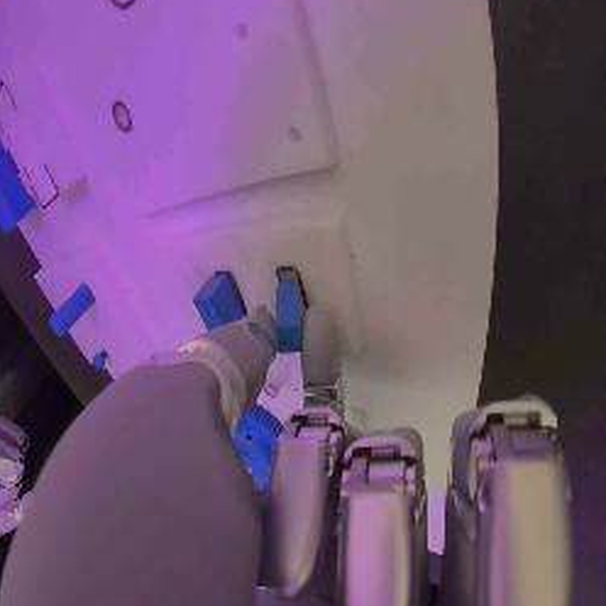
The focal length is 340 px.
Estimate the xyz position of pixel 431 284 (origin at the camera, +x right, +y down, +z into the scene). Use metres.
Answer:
(0.048, -0.007, 0.122)

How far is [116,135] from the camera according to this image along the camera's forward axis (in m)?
0.140

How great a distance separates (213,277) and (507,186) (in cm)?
12.4

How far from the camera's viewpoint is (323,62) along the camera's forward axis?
0.098 m

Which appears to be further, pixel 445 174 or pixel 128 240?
pixel 128 240

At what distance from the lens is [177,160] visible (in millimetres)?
133

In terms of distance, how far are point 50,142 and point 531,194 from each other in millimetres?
228

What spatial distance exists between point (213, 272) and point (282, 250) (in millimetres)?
43

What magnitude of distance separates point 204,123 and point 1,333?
44.18 inches

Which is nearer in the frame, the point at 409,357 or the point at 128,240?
the point at 409,357

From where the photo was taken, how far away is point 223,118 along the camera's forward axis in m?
0.115

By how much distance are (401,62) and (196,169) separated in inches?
3.29

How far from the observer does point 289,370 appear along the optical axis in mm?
187

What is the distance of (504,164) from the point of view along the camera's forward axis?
3.60 inches

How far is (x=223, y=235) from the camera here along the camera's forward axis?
14.6 centimetres

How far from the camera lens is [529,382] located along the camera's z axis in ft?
0.397

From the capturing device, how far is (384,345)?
0.479 feet

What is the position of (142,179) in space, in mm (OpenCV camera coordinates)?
(-75, -51, 147)

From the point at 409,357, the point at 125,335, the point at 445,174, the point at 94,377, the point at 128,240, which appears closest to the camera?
the point at 445,174

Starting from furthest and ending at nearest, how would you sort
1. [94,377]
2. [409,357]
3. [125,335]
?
[94,377] > [125,335] > [409,357]

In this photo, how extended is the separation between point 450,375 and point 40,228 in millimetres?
323

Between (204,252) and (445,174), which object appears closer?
(445,174)

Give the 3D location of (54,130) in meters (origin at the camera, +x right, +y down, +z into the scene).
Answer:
(-0.139, -0.090, 0.155)
